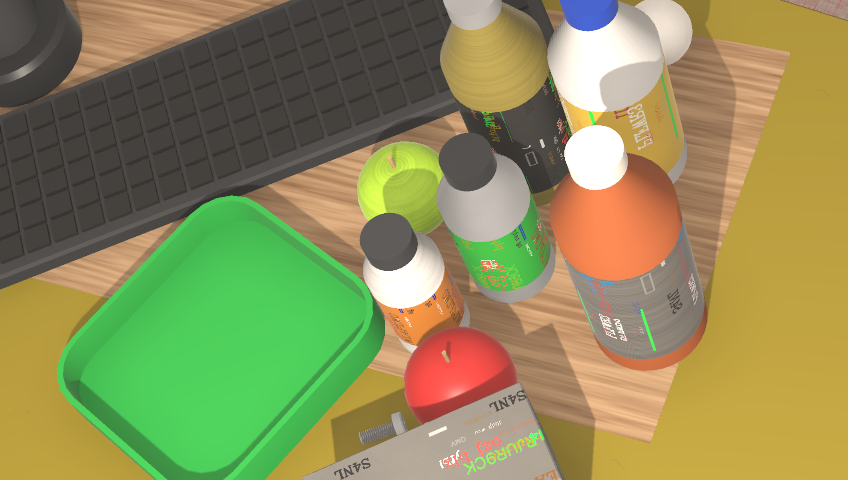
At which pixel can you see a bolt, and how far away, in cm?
(385, 429), 108.1 cm

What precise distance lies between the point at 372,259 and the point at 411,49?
22.3 centimetres

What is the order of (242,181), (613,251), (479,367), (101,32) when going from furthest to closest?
(101,32) > (242,181) > (479,367) > (613,251)

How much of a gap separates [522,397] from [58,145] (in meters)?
0.412

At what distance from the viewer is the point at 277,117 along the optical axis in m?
1.205

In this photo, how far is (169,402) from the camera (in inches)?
44.74

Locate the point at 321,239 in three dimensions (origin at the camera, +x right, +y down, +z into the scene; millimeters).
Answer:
(-64, 0, 1171)

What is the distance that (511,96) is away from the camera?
3.422ft

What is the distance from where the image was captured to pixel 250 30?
1.247m

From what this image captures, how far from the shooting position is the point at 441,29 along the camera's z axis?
3.959 ft

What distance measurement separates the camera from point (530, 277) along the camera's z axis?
3.593ft

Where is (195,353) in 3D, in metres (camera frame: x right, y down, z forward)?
(-0.141, 0.070, 1.149)

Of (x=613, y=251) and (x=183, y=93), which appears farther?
(x=183, y=93)

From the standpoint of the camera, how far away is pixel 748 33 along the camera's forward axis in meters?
1.166

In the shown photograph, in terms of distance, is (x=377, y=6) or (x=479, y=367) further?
(x=377, y=6)

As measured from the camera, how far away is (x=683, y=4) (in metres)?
1.189

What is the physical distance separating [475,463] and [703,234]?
0.723ft

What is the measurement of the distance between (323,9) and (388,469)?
0.373m
